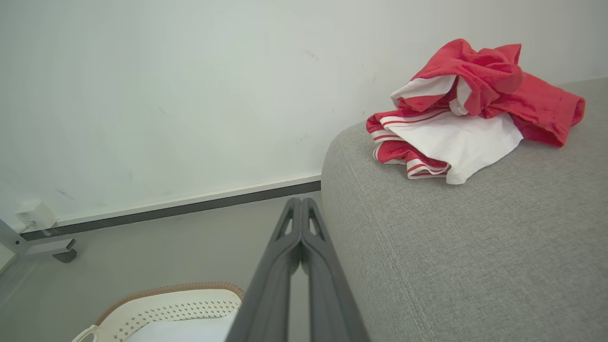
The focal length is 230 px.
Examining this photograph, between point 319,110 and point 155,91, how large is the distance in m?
0.441

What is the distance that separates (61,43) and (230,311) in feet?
2.420

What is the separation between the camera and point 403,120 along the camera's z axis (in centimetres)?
28.4

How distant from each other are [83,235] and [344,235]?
1052mm

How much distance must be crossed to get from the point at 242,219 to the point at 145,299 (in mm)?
376

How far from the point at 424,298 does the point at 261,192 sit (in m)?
0.678

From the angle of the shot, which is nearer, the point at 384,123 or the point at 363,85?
the point at 384,123

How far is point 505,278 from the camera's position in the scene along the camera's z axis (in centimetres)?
16.6

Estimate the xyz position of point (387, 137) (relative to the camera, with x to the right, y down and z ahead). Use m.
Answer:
(0.106, -0.065, 0.288)

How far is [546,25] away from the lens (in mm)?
557

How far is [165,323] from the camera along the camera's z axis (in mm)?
478

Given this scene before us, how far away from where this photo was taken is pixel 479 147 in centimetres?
23.9

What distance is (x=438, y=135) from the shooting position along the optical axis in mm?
253

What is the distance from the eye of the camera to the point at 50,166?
2.300 ft

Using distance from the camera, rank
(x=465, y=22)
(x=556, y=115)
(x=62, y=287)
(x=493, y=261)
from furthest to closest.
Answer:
1. (x=62, y=287)
2. (x=465, y=22)
3. (x=556, y=115)
4. (x=493, y=261)

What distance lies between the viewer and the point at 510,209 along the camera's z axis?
0.201 meters

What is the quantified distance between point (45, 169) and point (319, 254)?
1.049m

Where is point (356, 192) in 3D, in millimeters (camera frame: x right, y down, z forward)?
(73, 4, 319)

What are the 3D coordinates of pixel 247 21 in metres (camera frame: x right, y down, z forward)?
(-0.126, -0.388, 0.525)

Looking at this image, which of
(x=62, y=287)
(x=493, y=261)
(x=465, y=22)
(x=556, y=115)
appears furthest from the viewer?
(x=62, y=287)

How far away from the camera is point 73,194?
76.8 centimetres

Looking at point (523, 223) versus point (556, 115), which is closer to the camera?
point (523, 223)

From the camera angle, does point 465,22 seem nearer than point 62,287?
Yes
